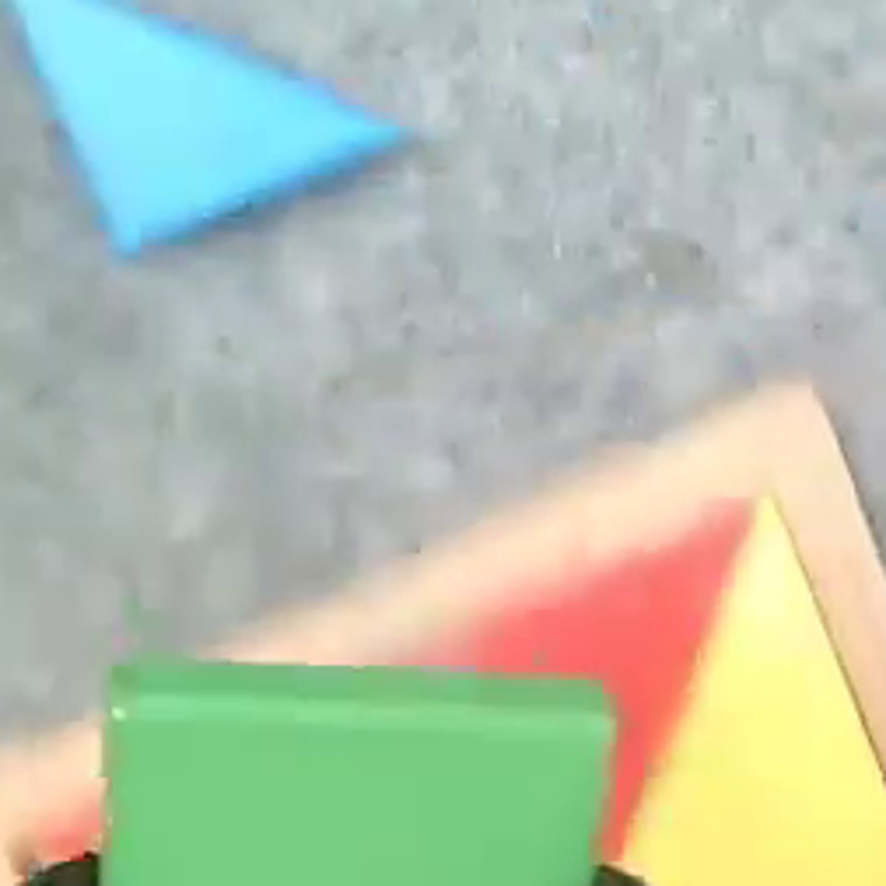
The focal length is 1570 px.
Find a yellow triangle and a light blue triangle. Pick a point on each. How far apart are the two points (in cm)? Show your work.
Yellow triangle: pixel (765, 831), depth: about 20.5 cm
Light blue triangle: pixel (190, 131), depth: about 17.9 cm
Gap in the image plane: about 10.9 cm
Depth gap = 20.5 - 17.9 = 2.6 cm
Straight-line distance = sqrt(gap in the image plane^2 + depth gap^2) = sqrt(10.9^2 + 2.6^2) = 11.2 cm
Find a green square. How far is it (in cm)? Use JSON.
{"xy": [351, 849], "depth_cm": 12.2}
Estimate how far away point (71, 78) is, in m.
0.177
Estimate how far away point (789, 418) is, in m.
0.202
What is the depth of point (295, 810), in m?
0.121
